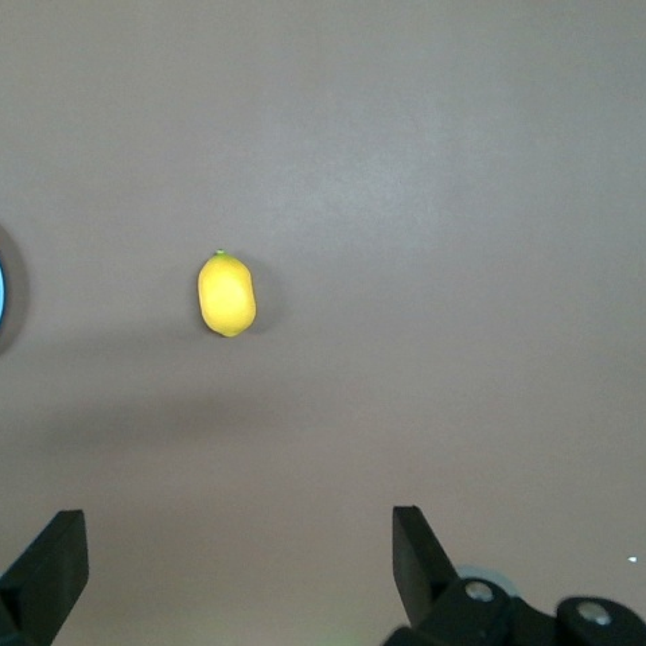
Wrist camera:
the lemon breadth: 5 cm
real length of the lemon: 9 cm
